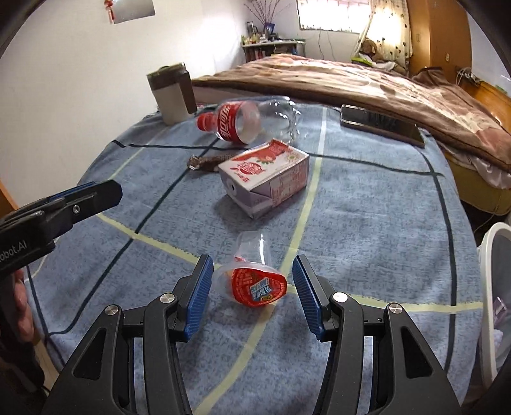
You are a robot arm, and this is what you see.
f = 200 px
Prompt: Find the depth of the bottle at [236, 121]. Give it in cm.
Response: 22.5 cm

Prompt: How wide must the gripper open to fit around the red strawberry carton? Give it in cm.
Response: 8.0 cm

